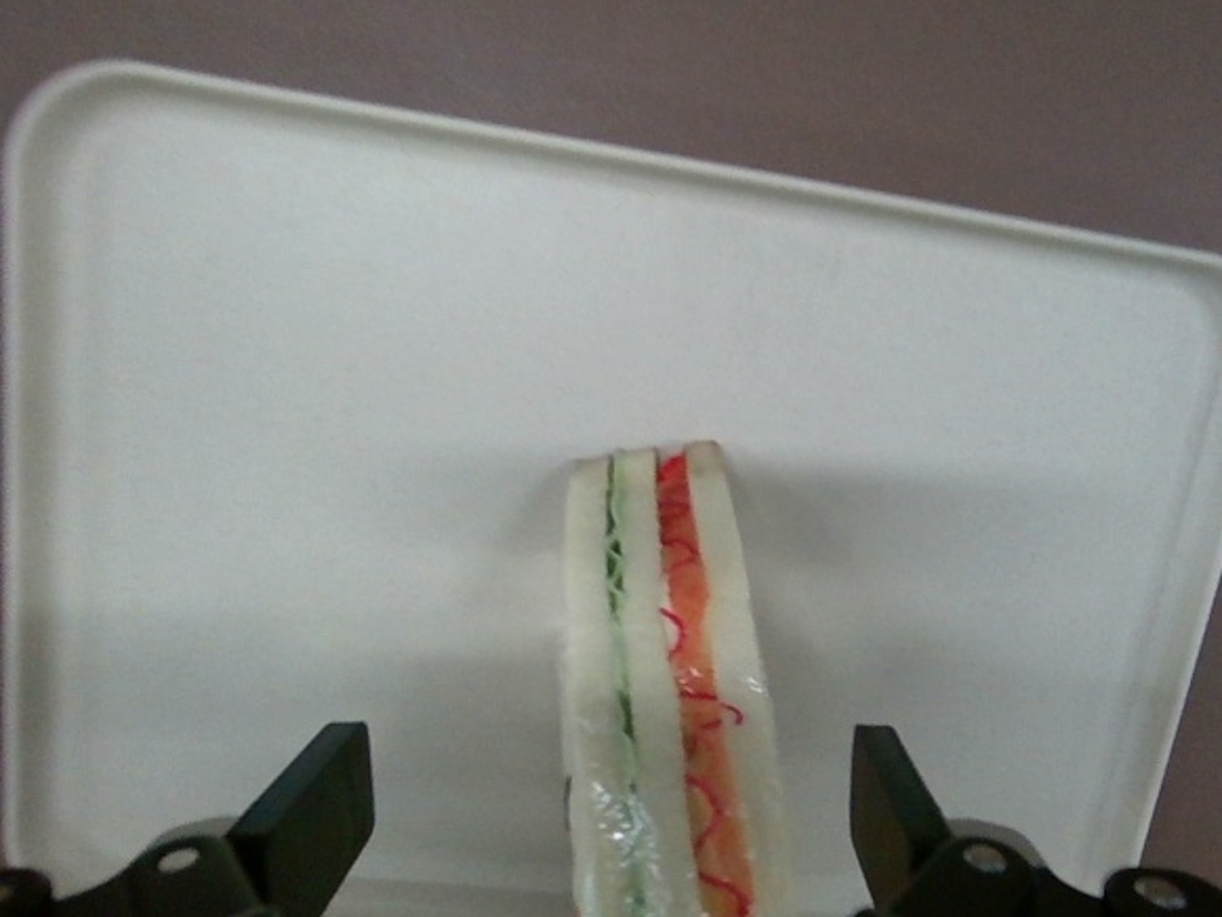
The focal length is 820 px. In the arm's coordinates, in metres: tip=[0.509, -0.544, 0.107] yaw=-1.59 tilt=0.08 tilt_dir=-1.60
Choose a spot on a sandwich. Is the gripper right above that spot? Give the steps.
Sandwich: at (663, 697)
Going straight down, the gripper lands at: (617, 698)
Offset right in the picture: about 0.011 m
Offset up in the picture: about 0.000 m
Picture right, in the arm's axes = (cos(yaw), sin(yaw)) = (cos(-1.59), sin(-1.59)) = (-0.019, -1.000)
Picture up, in the arm's axes = (-sin(yaw), cos(yaw)) = (1.000, -0.019)
Move = offset right * picture right + offset up * picture up = 0.011 * (-0.019, -1.000) + 0.000 * (1.000, -0.019) = (0.000, -0.011) m
Target = tip + move = (0.509, -0.544) + (0.000, -0.011) = (0.509, -0.555) m
Length of the move = sqrt(0.000^2 + (-0.011)^2) = 0.011 m
Lined up (within 0.02 m)? 0.011 < 0.02, so yes
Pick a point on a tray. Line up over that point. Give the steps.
Tray: at (318, 381)
Going straight down, the gripper lands at: (617, 698)
Offset right in the picture: about -0.085 m
Offset up in the picture: about 0.066 m
Picture right, in the arm's axes = (cos(yaw), sin(yaw)) = (cos(-1.59), sin(-1.59)) = (-0.019, -1.000)
Picture up, in the arm's axes = (-sin(yaw), cos(yaw)) = (1.000, -0.019)
Move = offset right * picture right + offset up * picture up = -0.085 * (-0.019, -1.000) + 0.066 * (1.000, -0.019) = (0.068, 0.084) m
Target = tip + move = (0.509, -0.544) + (0.068, 0.084) = (0.577, -0.460) m
Length of the move = sqrt(0.068^2 + 0.084^2) = 0.108 m
Lined up before the move (within 0.02 m)? 0.108 >= 0.02, so no
